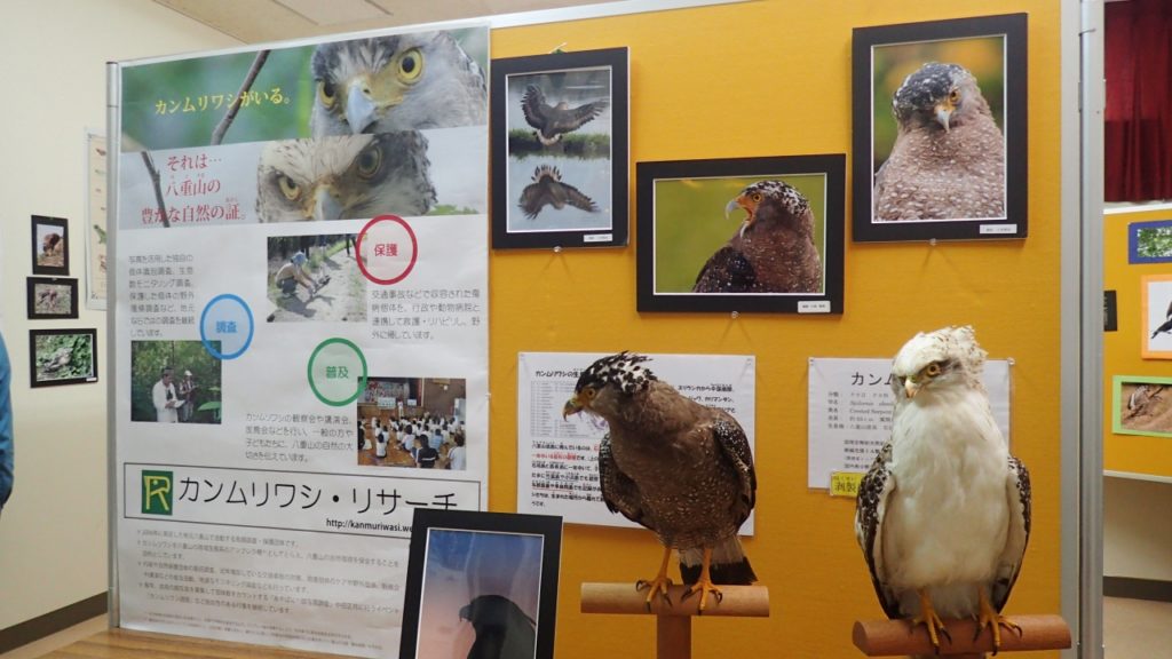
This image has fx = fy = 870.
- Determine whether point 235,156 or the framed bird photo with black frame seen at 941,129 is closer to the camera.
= framed bird photo with black frame seen at 941,129
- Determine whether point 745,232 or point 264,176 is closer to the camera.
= point 745,232
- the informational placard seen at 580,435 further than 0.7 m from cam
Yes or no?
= yes
